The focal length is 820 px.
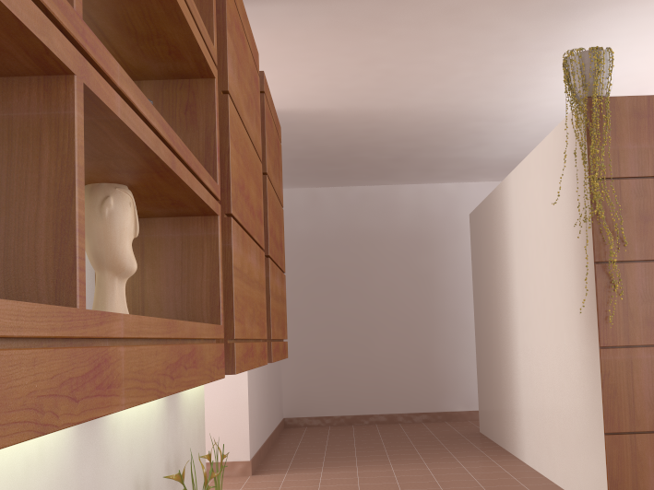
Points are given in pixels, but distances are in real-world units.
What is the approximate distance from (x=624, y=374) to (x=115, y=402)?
3.20 metres

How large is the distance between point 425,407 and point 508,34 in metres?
4.85

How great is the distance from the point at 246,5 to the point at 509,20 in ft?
4.45

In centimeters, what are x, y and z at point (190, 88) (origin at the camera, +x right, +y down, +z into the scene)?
(-33, -38, 203)

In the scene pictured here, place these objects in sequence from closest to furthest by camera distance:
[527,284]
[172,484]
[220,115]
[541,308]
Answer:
[220,115], [172,484], [541,308], [527,284]

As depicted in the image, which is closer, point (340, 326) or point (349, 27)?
point (349, 27)

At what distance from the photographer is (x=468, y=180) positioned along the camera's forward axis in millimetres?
8527

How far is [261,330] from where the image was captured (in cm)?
289

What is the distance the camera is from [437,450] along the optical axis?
6224mm

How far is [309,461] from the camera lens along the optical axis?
5.93 metres

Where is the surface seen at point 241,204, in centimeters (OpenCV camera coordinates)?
(-25, -12, 244)

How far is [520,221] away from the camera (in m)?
5.40

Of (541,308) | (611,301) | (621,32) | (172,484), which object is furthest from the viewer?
(541,308)

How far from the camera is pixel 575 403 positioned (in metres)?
4.22

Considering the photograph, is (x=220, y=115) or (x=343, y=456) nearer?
(x=220, y=115)

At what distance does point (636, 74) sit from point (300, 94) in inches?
84.8

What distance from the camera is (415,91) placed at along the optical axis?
5422 millimetres

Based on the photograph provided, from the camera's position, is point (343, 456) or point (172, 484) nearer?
point (172, 484)

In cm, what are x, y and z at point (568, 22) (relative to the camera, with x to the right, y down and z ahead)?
(127, -117, 430)

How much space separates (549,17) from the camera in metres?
4.22

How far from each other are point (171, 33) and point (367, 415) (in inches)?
277

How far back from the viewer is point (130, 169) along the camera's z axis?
1442mm

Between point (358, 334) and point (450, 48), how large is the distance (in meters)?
4.38
